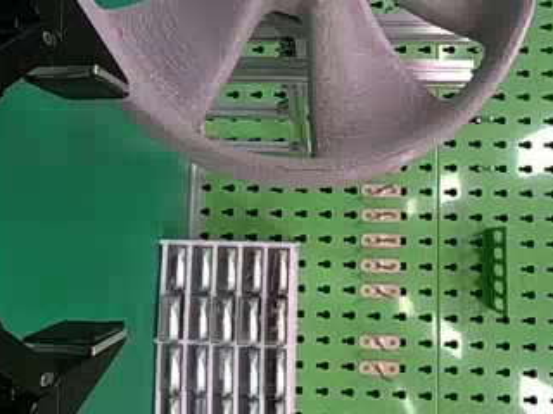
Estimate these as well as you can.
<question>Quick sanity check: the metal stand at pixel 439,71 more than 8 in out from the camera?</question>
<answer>yep</answer>
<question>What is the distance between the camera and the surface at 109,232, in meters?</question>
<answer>0.49 m</answer>
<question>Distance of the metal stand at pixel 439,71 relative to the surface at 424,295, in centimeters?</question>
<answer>50 cm</answer>
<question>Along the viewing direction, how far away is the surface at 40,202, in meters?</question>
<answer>0.37 m</answer>
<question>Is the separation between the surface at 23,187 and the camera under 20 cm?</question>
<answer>nope</answer>
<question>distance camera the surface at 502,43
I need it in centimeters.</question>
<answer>22 cm</answer>
